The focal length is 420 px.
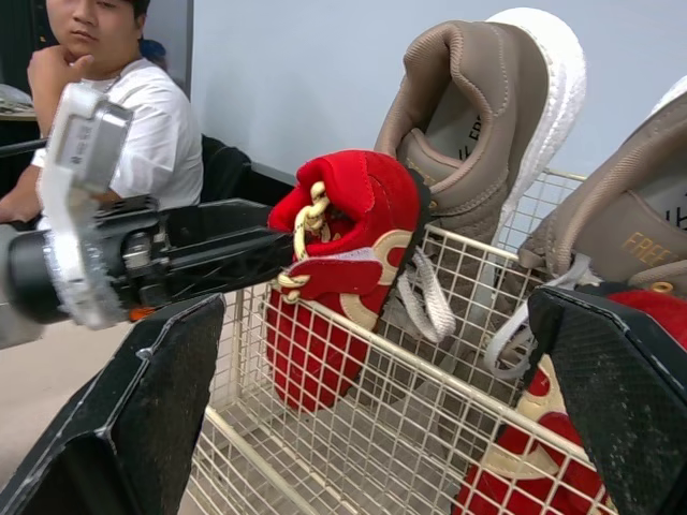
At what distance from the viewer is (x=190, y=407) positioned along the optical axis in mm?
78

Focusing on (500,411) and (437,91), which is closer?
(500,411)

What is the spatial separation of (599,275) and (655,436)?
0.453 ft

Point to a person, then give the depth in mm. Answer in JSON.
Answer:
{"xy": [161, 131], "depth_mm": 867}

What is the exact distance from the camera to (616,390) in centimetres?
7.0

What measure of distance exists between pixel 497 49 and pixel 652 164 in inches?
3.55

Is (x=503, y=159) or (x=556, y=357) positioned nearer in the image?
(x=556, y=357)

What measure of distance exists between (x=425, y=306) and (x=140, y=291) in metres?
0.135

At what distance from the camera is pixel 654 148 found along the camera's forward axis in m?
0.165

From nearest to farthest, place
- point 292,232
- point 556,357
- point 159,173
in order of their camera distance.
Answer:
point 556,357, point 292,232, point 159,173

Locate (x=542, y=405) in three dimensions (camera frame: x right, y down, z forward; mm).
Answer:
(73, 53, 153)

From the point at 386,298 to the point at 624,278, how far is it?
10.8cm

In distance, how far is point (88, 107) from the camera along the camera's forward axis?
161 millimetres

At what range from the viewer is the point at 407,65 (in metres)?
0.224

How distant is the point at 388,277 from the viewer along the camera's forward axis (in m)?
0.207

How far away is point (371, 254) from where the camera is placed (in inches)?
7.81

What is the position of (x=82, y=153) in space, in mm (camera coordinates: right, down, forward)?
(-104, -43, 167)

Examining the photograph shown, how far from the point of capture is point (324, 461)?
29.2 cm
